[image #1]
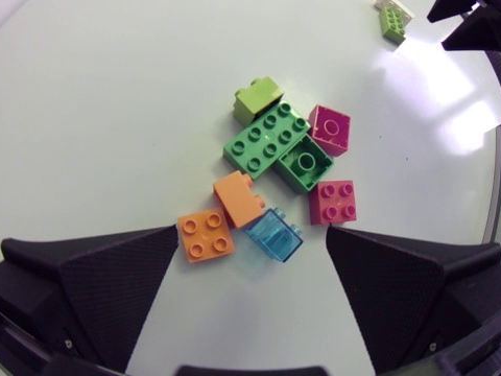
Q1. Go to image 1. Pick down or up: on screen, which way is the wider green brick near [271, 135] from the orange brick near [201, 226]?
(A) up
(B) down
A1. (A)

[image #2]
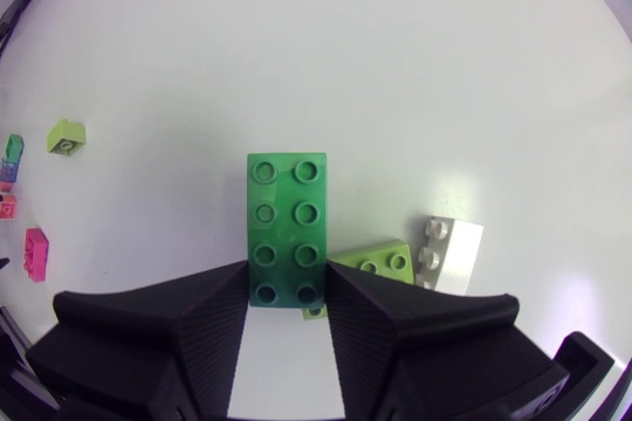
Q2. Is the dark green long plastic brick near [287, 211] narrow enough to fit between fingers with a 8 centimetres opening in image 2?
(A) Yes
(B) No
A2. (A)

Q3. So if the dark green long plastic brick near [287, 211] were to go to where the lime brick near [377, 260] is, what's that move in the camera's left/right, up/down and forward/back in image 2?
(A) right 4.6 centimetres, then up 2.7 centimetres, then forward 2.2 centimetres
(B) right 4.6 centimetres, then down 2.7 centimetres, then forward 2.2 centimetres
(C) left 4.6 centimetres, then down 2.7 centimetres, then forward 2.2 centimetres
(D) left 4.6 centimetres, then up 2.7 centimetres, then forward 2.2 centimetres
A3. (B)

